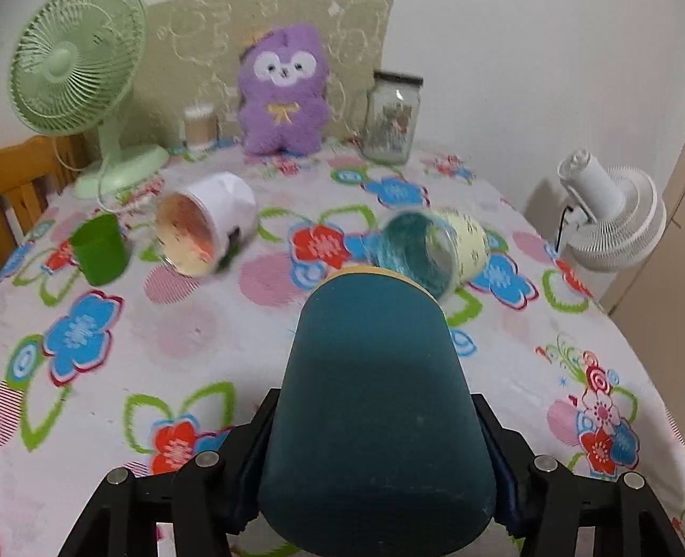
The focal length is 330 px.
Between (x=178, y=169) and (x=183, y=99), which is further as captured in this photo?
(x=183, y=99)

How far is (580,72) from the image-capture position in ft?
1.63

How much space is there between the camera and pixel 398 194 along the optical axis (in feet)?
1.30

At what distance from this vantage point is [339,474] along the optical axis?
0.188ft

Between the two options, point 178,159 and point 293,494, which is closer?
point 293,494

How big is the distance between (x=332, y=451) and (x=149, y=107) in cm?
63.1

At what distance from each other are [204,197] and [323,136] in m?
0.40

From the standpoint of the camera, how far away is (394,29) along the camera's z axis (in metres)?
0.45

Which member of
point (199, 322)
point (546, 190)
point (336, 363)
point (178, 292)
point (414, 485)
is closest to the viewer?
point (414, 485)

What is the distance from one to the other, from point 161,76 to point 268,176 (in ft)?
1.03

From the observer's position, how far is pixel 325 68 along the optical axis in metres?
0.44

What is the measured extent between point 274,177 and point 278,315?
9.63 inches

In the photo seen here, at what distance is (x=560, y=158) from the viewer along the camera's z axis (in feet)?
2.16

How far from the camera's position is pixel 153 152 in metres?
0.44

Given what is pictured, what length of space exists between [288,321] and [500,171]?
660 millimetres

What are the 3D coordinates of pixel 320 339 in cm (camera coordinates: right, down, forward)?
(-0.7, 1.8, 9.6)

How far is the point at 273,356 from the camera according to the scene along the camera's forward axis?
0.662ft

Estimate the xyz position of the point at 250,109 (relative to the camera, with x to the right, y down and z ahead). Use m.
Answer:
(-0.143, -0.255, 0.433)

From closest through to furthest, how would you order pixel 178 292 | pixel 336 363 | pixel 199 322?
pixel 336 363 → pixel 199 322 → pixel 178 292

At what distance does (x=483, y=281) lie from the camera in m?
0.28

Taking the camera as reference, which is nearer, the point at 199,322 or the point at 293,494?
the point at 293,494

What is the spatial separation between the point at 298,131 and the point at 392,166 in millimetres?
152

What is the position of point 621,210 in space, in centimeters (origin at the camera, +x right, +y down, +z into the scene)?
(59.8, -17.0, 50.9)
